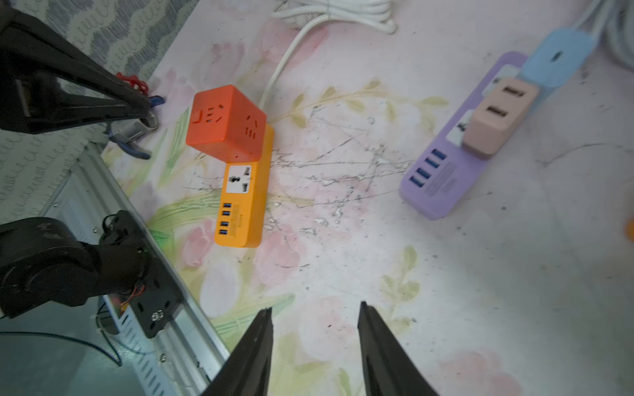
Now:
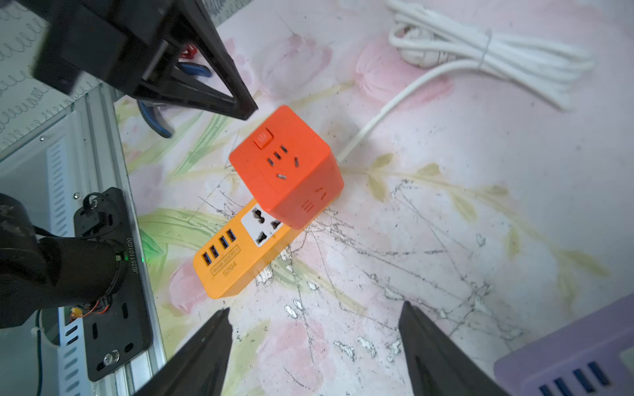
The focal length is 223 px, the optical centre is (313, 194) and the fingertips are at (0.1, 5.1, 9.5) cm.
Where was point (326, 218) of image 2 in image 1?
[272, 157]
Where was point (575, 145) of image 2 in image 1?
[405, 46]
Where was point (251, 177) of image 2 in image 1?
[198, 143]
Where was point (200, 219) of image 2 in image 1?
[189, 201]
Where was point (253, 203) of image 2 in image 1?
[226, 173]
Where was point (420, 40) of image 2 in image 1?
[288, 9]
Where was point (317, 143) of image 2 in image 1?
[226, 94]
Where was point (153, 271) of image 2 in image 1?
[168, 251]
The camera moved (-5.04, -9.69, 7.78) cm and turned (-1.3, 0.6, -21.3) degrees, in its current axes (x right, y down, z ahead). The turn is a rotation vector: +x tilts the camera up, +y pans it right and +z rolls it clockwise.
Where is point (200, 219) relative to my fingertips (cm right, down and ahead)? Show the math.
In image 1: (189, 201)
Lens distortion: small
With the camera's turn undone = (189, 201) rotated by (1.3, -0.6, 21.3) degrees = (193, 150)
Disparity in y = 150 - 219 = -69 px
Pixels from centre = 150 - 194 = -44 px
Depth = (focal length * move down - pixels from centre * move ahead) / disparity = (223 * (-9.69) - (-44) * 7.78) / (-69) = (-2160.87 - (-342.32)) / (-69) = -1818.55 / (-69) = 26.4 cm
Right of the camera ≈ -13.4 cm
Down from the camera ≈ 2.8 cm
Offset = (right, down, depth) - fingertips = (-13.4, 2.8, 26.4) - (0.1, 5.1, 9.5) = (-13.5, -2.3, 16.9) cm
Is that point where the fingertips would close? no
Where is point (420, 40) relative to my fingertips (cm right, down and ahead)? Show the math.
In image 1: (288, 9)
Lens distortion: small, but non-square pixels can throw off triangulation
Estimated depth ≈ 23.1 cm
Right of the camera ≈ 11.1 cm
Down from the camera ≈ -15.0 cm
Offset = (right, down, depth) - fingertips = (11.1, -15.0, 23.1) - (0.1, 5.1, 9.5) = (11.0, -20.1, 13.6) cm
Is that point where the fingertips would close? no
